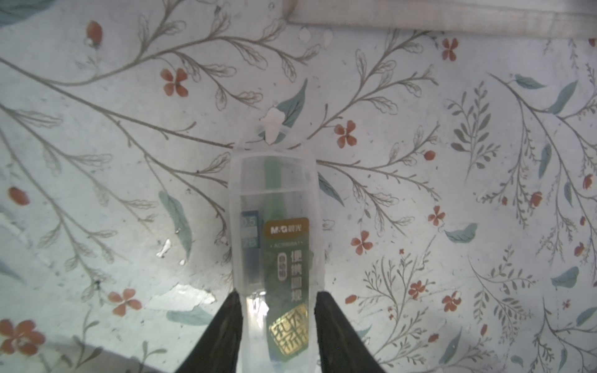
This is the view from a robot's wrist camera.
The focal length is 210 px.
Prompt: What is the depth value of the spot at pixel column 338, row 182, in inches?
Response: 4.5

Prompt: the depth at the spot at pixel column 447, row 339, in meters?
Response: 0.153

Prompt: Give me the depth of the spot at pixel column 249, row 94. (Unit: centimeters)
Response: 9.8

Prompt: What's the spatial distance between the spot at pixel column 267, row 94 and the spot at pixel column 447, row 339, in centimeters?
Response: 20.2

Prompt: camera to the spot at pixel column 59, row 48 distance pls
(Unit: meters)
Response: 0.081

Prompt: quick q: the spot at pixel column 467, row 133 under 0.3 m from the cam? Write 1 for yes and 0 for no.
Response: 1

